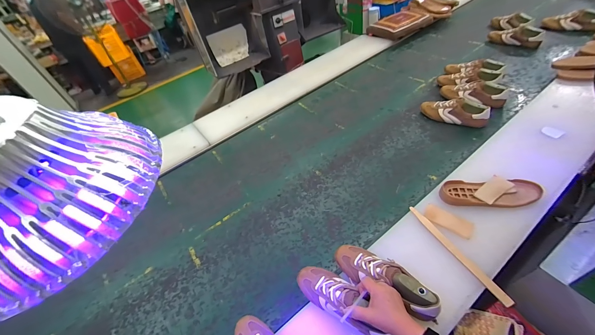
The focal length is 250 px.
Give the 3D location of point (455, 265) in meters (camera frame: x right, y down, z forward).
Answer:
(0.405, 0.251, 0.648)

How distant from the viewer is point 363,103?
1.300 m

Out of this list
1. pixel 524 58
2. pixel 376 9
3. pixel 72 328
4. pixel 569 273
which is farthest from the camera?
pixel 376 9

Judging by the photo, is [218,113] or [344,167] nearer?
[344,167]

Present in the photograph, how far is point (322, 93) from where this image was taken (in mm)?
1439

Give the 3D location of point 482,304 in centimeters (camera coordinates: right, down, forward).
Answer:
(58.9, 43.5, 80.4)

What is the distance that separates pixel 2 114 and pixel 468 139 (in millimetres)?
1209

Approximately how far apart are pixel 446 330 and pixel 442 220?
0.929ft

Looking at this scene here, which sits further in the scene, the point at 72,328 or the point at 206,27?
the point at 206,27

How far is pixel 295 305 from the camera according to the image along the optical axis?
0.671 metres

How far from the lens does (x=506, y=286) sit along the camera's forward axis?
79.7 cm

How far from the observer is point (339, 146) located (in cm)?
111.3

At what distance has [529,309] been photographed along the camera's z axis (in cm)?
75.7

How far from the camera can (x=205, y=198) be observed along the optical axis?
3.396ft

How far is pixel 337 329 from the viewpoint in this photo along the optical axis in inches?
23.44

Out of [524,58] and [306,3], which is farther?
[306,3]

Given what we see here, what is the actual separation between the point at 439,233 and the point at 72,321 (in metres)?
1.130

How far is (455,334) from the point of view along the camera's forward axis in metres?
0.763

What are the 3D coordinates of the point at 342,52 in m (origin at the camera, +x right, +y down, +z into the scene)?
(0.303, -0.769, 1.692)

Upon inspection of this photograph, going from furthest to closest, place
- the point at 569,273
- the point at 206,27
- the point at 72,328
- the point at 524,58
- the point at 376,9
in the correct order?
1. the point at 376,9
2. the point at 206,27
3. the point at 524,58
4. the point at 72,328
5. the point at 569,273

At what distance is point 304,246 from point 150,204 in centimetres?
68.9

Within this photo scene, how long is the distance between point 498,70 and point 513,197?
2.600 ft

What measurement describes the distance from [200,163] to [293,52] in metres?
1.184
